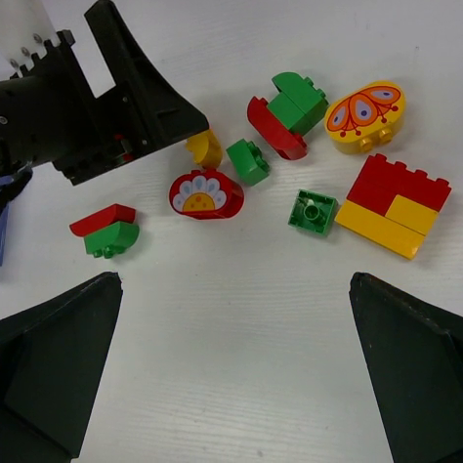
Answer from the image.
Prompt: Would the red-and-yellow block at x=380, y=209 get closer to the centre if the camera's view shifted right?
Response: yes

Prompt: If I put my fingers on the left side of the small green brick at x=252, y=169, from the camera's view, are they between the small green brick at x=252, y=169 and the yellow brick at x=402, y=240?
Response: no

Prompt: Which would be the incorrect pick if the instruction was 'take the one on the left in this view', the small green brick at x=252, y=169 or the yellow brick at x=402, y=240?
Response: the yellow brick

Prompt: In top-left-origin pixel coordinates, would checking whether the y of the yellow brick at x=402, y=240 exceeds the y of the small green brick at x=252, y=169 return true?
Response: yes

